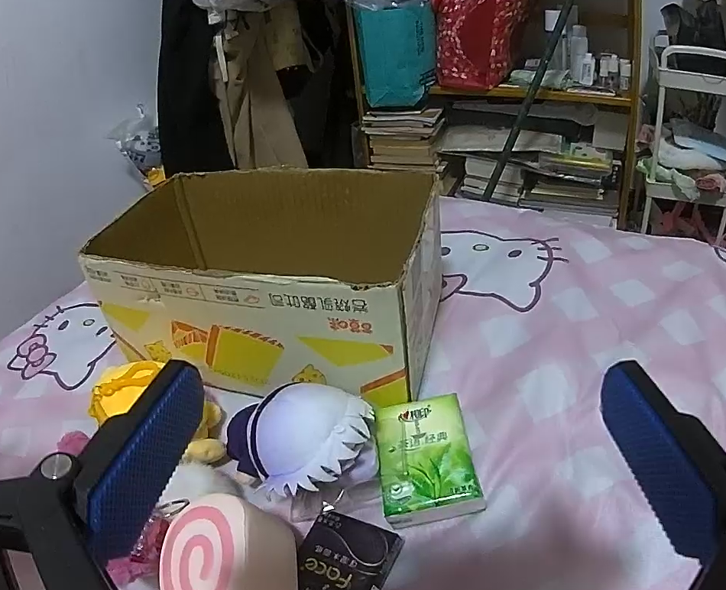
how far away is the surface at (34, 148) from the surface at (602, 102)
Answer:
roughly 137.9cm
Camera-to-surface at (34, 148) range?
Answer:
About 95.2cm.
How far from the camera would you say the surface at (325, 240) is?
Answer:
It's roughly 39.7cm from the lens.
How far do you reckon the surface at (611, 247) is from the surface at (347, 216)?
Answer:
Straight line: 27.0cm.
